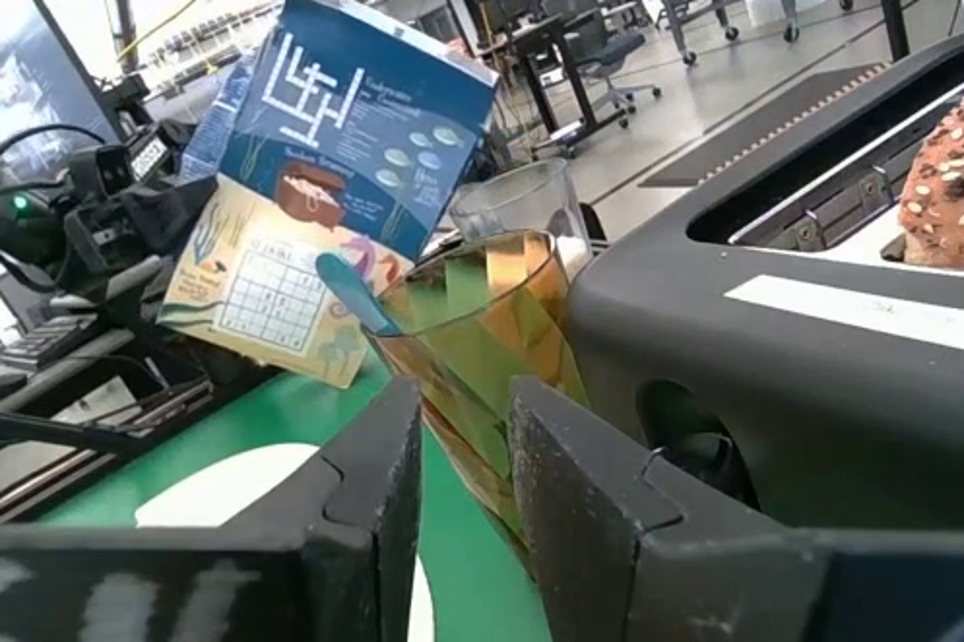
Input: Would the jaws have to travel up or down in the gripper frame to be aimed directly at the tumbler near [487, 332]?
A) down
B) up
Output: A)
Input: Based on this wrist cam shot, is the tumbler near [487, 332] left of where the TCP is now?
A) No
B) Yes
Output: A)
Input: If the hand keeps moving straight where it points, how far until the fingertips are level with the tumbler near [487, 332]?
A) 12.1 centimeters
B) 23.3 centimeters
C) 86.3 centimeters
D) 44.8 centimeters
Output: A)
